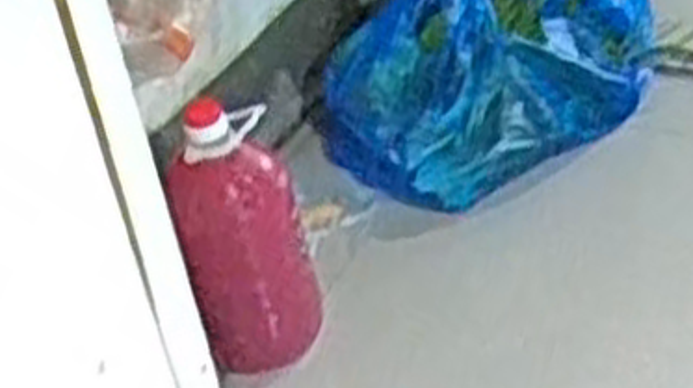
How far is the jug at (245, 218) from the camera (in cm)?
164.6
